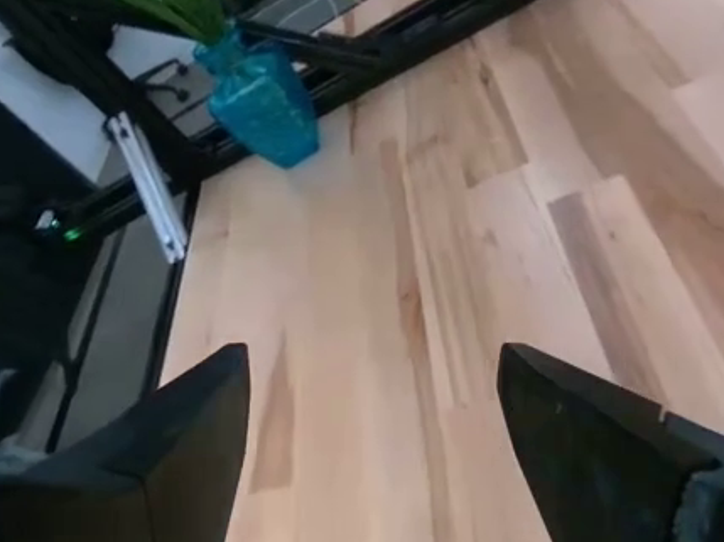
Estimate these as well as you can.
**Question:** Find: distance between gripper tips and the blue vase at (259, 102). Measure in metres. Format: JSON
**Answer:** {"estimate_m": 0.394}

